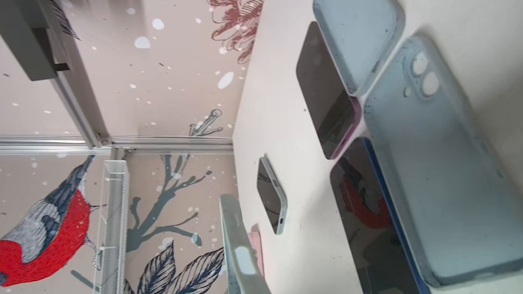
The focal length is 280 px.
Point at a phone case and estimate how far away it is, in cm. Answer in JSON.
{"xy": [473, 234], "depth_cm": 16.2}
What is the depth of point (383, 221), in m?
0.227
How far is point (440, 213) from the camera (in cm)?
18.3
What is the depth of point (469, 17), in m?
0.161
